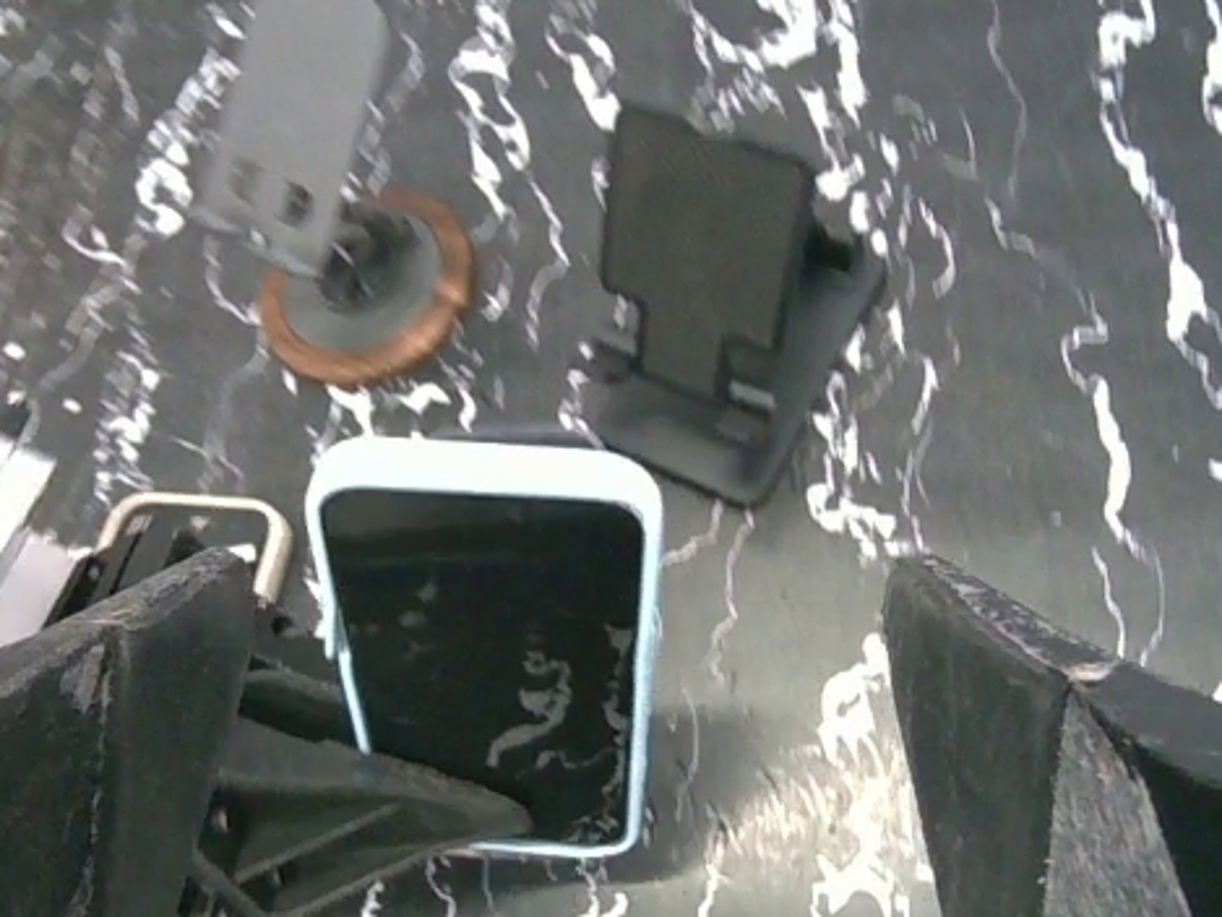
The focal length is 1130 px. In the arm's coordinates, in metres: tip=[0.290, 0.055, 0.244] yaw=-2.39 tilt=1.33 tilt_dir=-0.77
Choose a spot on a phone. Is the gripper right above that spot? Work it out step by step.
Phone: at (485, 537)
Going straight down, the gripper lands at: (761, 819)
Offset right in the picture ≈ -0.037 m
Offset up in the picture ≈ 0.038 m
Picture right, in the arm's axes = (cos(yaw), sin(yaw)) = (cos(-2.39), sin(-2.39)) = (-0.731, -0.683)
Picture up, in the arm's axes = (-sin(yaw), cos(yaw)) = (0.683, -0.731)
Move = offset right × picture right + offset up × picture up = -0.037 × (-0.731, -0.683) + 0.038 × (0.683, -0.731) = (0.053, -0.003) m
New position = tip + move = (0.290, 0.055) + (0.053, -0.003) = (0.343, 0.052) m
Distance to move = √(0.053² + (-0.003)²) = 0.053 m
Lined up (within 0.02 m)? 0.053 ≥ 0.02, so no
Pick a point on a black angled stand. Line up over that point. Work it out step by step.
Black angled stand: at (746, 287)
Going straight down, the gripper lands at: (761, 819)
Offset right in the picture ≈ 0.014 m
Offset up in the picture ≈ 0.146 m
Picture right, in the arm's axes = (cos(yaw), sin(yaw)) = (cos(-2.39), sin(-2.39)) = (-0.731, -0.683)
Picture up, in the arm's axes = (-sin(yaw), cos(yaw)) = (0.683, -0.731)
Move = offset right × picture right + offset up × picture up = 0.014 × (-0.731, -0.683) + 0.146 × (0.683, -0.731) = (0.089, -0.116) m
New position = tip + move = (0.290, 0.055) + (0.089, -0.116) = (0.379, -0.061) m
Distance to move = √(0.089² + (-0.116)²) = 0.146 m
Lined up before moving (within 0.02 m)? 0.146 ≥ 0.02, so no
